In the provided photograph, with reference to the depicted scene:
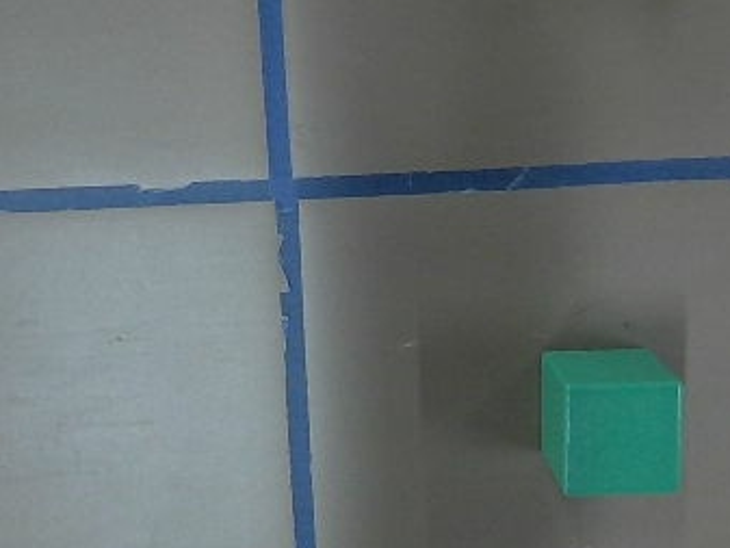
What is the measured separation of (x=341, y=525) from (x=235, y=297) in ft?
0.394

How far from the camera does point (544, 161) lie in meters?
0.440

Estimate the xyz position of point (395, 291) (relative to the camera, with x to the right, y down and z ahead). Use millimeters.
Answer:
(14, 8, 450)

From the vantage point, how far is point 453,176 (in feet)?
1.443

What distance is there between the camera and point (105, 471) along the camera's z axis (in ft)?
1.520

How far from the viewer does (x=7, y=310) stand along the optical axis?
445mm

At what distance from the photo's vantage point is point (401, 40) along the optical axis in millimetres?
426

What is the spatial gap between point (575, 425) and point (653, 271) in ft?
0.281

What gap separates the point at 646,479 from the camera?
0.419m

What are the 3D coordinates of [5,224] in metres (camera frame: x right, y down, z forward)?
(-0.157, -0.022, 0.437)

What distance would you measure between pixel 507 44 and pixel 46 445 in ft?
0.898

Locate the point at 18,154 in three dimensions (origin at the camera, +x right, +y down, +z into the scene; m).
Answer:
(-0.149, -0.051, 0.431)

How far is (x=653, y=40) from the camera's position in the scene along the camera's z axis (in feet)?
1.411

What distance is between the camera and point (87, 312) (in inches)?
17.60

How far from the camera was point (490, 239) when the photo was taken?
1.465 feet

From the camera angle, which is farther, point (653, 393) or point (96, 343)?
point (96, 343)

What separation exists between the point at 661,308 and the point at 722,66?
4.30 inches

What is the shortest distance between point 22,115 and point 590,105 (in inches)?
9.60

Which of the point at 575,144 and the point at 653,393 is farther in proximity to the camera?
the point at 575,144

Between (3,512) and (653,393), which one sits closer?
(653,393)

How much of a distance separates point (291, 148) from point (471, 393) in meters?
0.138
